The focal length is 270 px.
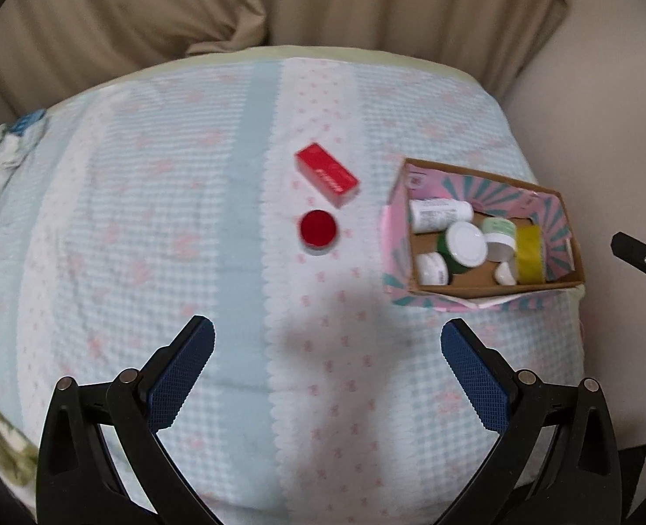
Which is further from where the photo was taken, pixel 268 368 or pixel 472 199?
pixel 472 199

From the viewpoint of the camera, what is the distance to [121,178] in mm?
390

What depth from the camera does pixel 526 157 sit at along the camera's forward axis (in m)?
0.635

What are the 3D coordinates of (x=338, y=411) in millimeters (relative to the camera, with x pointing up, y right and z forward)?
(-186, 18, 301)

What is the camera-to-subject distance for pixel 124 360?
0.961ft

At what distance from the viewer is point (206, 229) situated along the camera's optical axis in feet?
1.225

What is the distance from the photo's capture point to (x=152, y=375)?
6.8cm

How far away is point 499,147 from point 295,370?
1.942 feet

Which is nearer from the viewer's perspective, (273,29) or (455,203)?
(455,203)

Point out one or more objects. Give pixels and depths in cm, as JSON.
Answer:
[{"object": "red carton", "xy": [328, 175], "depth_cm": 37.4}, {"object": "red-capped jar", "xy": [317, 229], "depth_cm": 34.9}, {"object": "checked bedcover", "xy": [153, 237], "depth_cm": 36.1}]

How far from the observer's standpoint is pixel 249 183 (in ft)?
1.327

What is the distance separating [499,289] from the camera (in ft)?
0.871

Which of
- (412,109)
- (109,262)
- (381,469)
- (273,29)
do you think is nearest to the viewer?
(381,469)

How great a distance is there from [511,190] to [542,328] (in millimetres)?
243

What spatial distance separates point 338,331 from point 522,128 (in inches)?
33.82

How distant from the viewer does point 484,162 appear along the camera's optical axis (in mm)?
447

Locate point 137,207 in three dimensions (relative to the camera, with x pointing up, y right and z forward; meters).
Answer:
(0.087, -0.316, 0.374)

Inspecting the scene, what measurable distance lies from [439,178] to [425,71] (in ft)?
1.464
